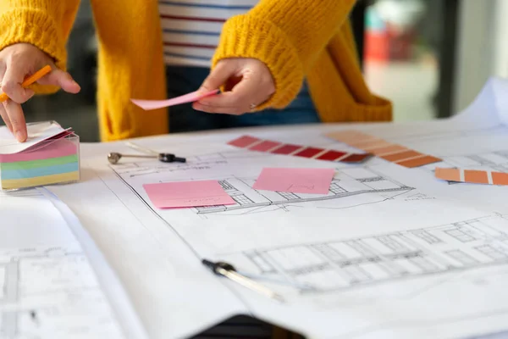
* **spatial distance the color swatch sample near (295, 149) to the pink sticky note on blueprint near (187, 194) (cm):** 18.2
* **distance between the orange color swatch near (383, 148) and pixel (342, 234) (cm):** 24.5
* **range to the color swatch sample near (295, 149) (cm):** 91.7
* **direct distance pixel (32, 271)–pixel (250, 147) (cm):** 33.8
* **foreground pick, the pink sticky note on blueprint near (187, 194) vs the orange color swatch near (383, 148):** pink sticky note on blueprint
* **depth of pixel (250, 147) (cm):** 92.8
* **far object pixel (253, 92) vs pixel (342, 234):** pixel (253, 92)
